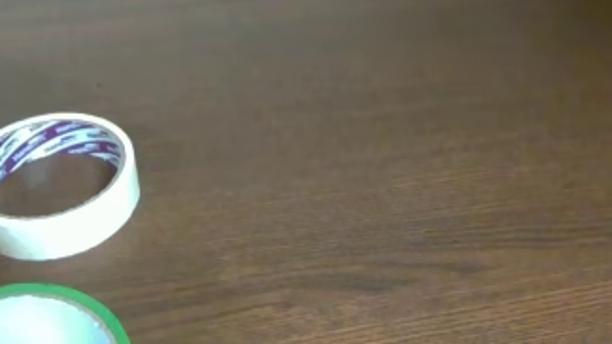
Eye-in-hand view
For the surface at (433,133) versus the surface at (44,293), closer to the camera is the surface at (44,293).
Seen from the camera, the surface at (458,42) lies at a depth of 48.0 cm.
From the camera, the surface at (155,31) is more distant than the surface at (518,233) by 14.2 cm.
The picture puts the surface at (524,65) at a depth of 46.0 cm.
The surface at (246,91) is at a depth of 41.5 cm.
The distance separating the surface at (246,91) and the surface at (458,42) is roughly 17.7 cm.
